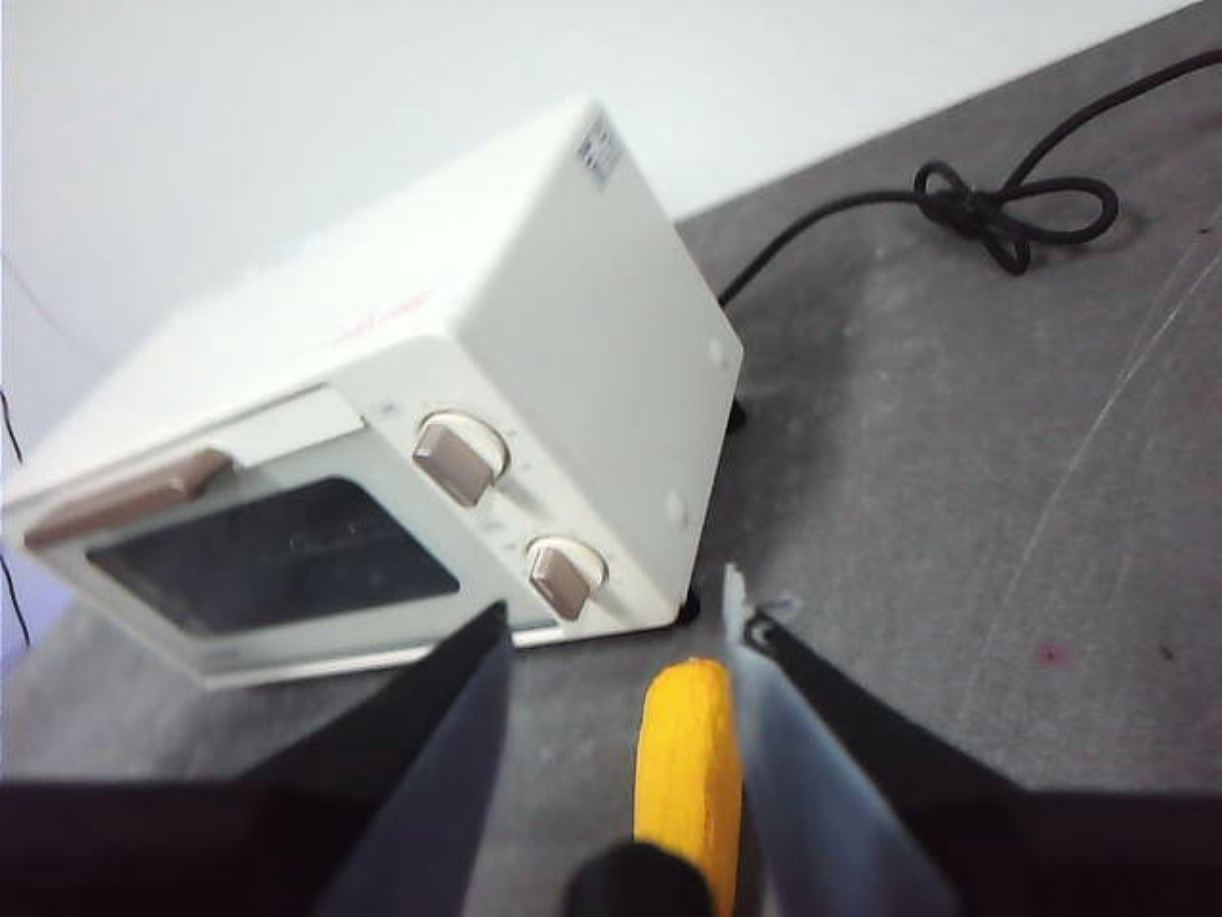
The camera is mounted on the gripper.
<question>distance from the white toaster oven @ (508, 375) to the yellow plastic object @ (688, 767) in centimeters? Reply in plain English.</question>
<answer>Looks like 16.0 centimetres.</answer>
